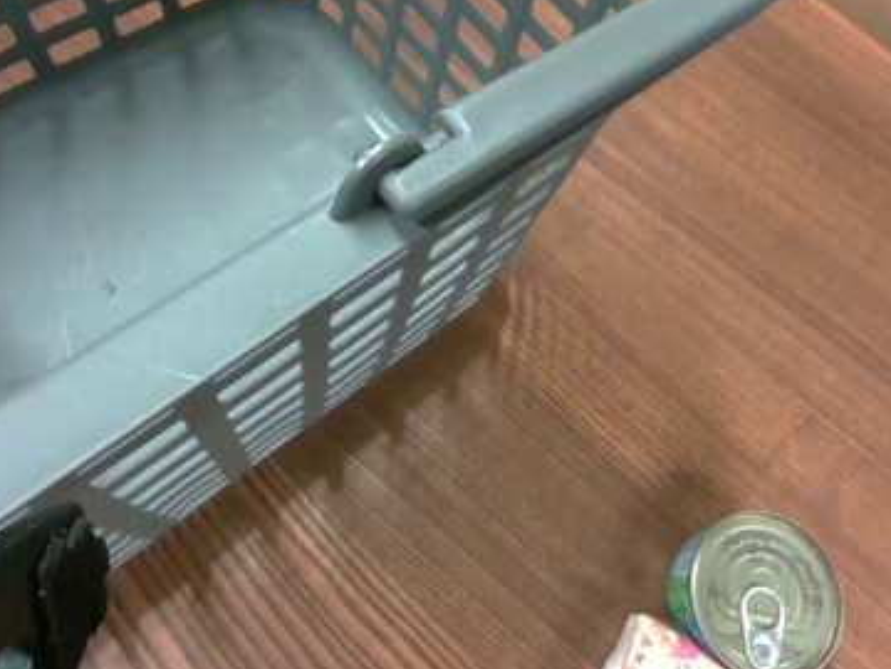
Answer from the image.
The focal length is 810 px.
Operator: On a centred gripper, which side is a bumper pad against the basket at pixel (x=174, y=75) least needed, right or left?
Robot: right
Operator: When the basket at pixel (x=174, y=75) is dragged toward the photo's centre, which side of it leads, right or left?
Robot: right
